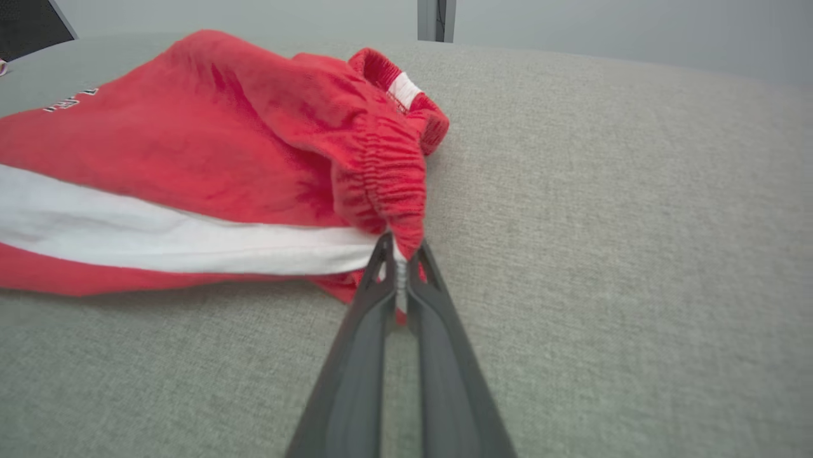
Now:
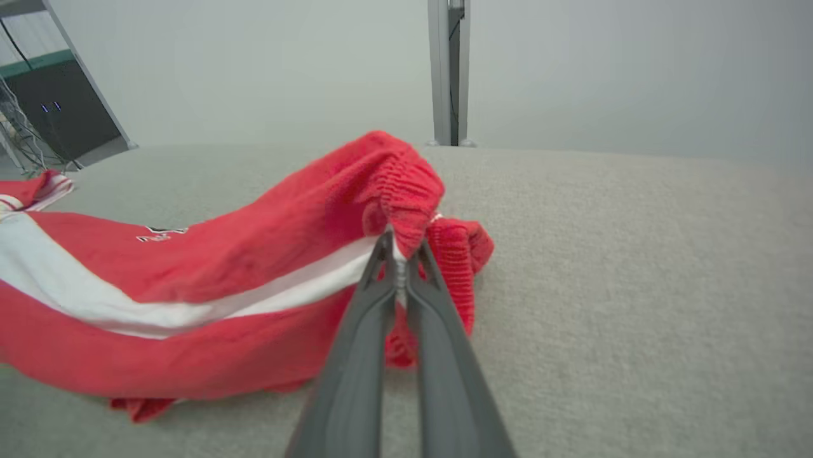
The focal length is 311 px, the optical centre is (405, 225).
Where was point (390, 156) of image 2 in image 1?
moved
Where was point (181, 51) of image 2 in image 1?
out of view
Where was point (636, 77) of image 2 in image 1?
out of view
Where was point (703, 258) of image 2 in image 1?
[674, 142]
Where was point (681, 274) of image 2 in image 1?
[649, 154]
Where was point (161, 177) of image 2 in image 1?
[103, 58]
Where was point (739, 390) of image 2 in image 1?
[690, 252]
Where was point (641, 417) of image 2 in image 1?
[587, 267]
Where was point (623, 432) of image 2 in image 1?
[566, 279]
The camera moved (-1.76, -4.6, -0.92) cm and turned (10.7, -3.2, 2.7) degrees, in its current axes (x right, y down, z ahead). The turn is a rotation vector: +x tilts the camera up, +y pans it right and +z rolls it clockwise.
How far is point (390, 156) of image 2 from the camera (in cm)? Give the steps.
In image 1: it moved, so can't triangulate
Depth by eye ≈ 11.5 cm
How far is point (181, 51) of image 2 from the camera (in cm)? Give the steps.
In image 1: out of view, so can't triangulate
Depth by eye ≈ 72.8 cm
